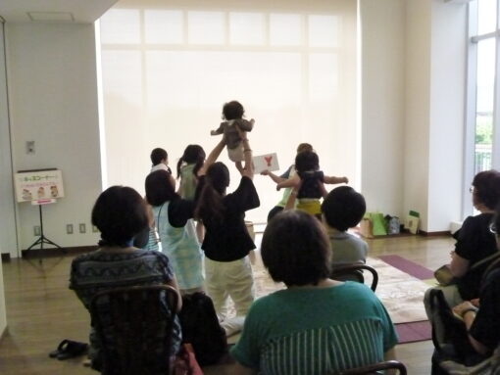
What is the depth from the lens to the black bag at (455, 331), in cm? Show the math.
Opposite edges: (440, 289), (449, 359)
Real size across the line of sight ~ 28.1 cm
Apparent size = sqrt((449 - 440)**2 + (359 - 289)**2) = 71 px
Focal length ~ 480 px
Depth = focal length * real size / apparent size = 480 * 28.1 / 71 = 190.0 cm
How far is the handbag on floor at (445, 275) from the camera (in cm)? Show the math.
Opposite edges: (442, 265), (450, 285)
Real size across the line of sight ~ 10.6 cm
Apparent size = sqrt((450 - 442)**2 + (285 - 265)**2) = 22 px
Depth = focal length * real size / apparent size = 480 * 10.6 / 22 = 231.3 cm
